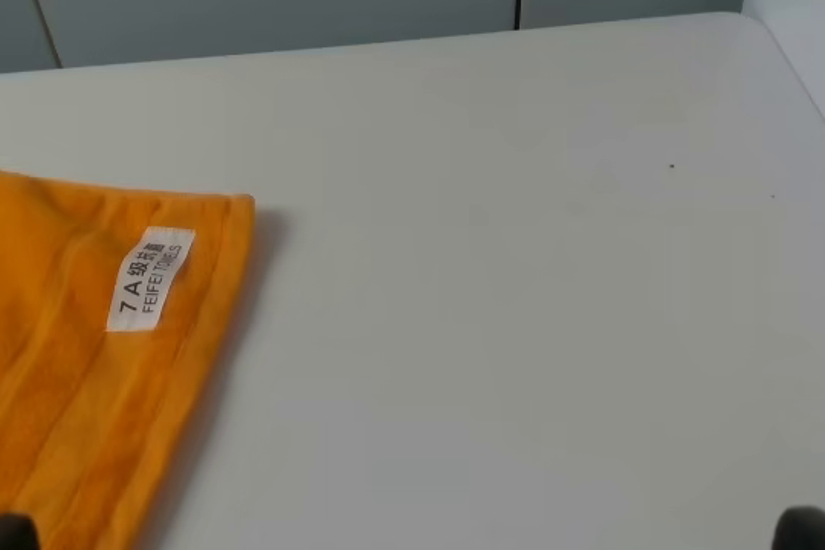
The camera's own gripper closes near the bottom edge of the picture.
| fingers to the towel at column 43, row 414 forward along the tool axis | 29.2 centimeters |
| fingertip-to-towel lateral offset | 15.0 centimeters to the left |
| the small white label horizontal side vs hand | left |
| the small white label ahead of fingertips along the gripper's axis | 37.2 centimeters |
